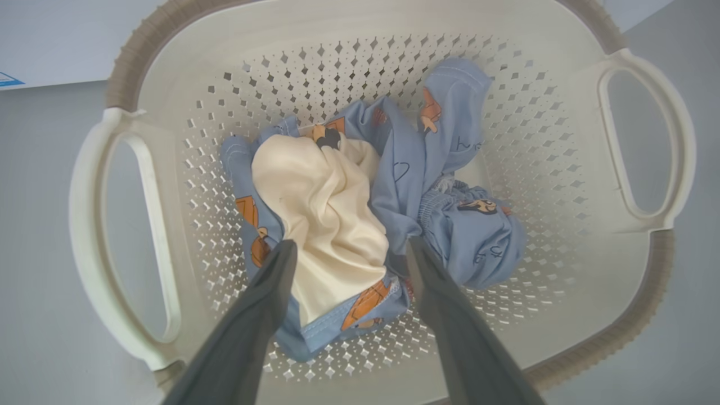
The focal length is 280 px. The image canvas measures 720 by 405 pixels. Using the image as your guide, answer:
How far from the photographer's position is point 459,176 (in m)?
0.28

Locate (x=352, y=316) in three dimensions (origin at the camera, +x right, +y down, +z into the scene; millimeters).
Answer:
(-4, 68, 161)

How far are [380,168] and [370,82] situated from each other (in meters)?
0.07

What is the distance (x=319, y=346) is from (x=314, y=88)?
0.558 feet

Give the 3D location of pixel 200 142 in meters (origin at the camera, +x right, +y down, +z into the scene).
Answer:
(-0.097, -0.034, 0.170)

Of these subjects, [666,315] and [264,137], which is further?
[666,315]

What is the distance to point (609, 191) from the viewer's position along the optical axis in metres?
0.18

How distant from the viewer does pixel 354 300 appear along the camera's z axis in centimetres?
16.2

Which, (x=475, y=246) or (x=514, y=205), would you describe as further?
(x=514, y=205)

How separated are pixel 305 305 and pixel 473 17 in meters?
0.20

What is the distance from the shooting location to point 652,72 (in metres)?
0.15

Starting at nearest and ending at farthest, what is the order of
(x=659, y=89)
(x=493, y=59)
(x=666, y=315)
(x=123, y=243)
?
1. (x=659, y=89)
2. (x=493, y=59)
3. (x=123, y=243)
4. (x=666, y=315)

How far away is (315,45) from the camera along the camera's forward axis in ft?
0.56

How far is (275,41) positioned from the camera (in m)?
0.16

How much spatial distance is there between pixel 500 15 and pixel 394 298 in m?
0.19

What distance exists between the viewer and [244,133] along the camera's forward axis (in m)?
0.21

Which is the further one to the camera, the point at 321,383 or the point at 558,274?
the point at 558,274

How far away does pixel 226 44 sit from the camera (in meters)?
0.15

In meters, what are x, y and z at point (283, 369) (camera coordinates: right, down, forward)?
(-0.047, 0.107, 0.173)

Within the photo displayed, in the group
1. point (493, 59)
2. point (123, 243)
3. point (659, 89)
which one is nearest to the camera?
point (659, 89)

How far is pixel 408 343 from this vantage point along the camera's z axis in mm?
194

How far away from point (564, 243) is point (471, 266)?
0.09 metres

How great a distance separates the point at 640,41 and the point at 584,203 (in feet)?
1.03
